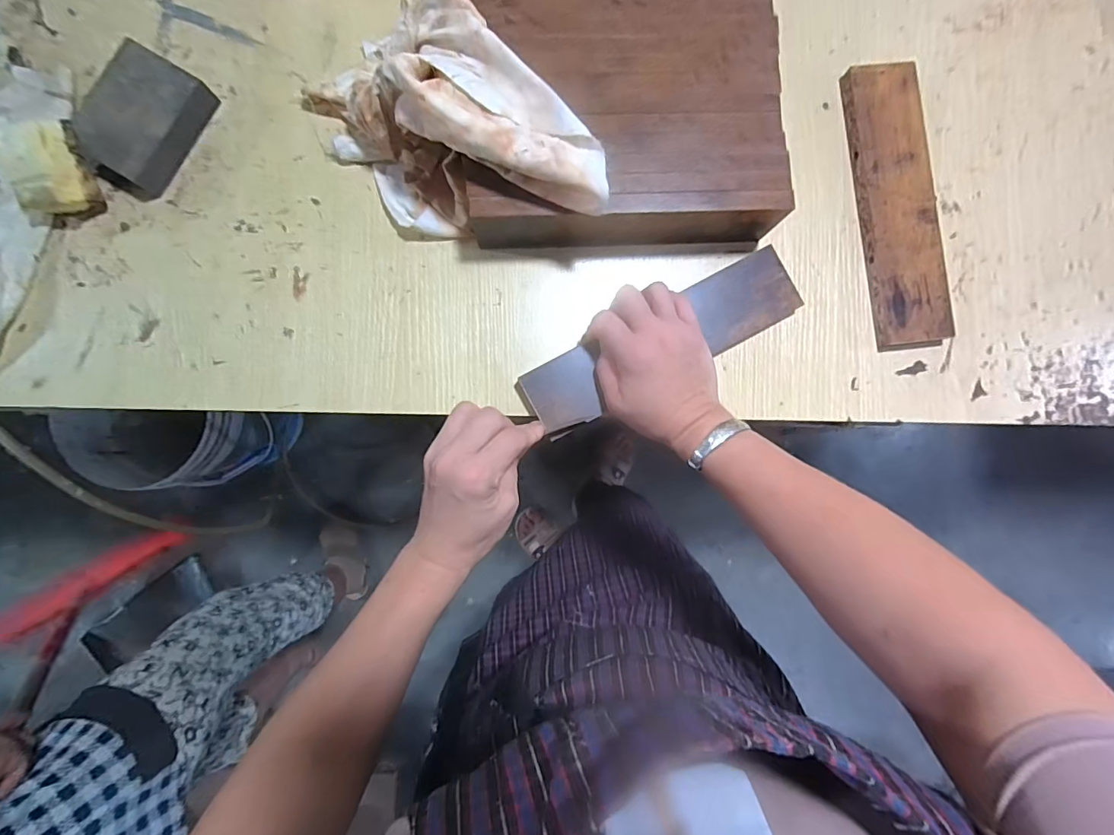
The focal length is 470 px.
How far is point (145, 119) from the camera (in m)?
0.36
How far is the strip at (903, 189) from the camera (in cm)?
42.0
